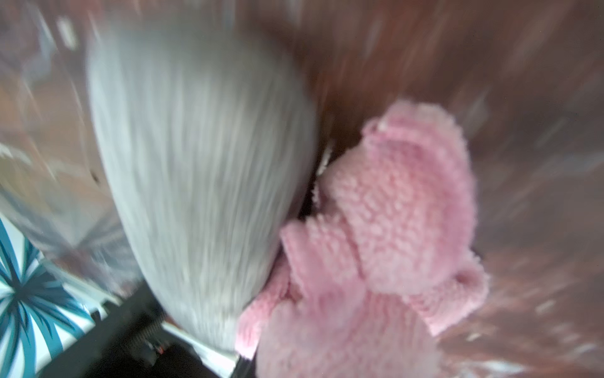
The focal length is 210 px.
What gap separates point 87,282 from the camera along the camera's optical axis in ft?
1.193

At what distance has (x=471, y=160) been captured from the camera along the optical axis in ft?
0.188

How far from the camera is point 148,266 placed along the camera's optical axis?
6.7cm

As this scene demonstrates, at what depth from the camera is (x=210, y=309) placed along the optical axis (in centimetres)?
7.0

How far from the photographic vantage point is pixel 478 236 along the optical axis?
0.067 meters

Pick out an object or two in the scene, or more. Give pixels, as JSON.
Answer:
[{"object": "pink fluffy cloth", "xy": [392, 212]}]

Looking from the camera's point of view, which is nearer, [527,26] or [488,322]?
[527,26]

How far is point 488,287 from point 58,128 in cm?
23.0

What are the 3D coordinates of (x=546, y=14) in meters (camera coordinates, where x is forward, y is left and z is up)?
(0.040, -0.047, 0.030)

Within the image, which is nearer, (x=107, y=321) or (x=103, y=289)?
(x=107, y=321)

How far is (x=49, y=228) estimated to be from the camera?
0.267m

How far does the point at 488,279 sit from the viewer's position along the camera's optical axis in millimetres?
73

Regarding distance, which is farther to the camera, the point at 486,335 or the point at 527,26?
the point at 486,335

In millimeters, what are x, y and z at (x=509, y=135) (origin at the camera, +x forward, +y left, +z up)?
(51, -51, 11)

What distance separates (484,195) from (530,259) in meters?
0.026

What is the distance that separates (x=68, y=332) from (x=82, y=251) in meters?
0.423

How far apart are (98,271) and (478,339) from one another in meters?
0.403

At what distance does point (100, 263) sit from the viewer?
0.263m
